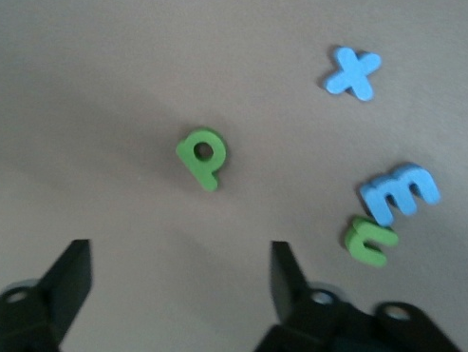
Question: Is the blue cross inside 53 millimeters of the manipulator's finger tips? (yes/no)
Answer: No

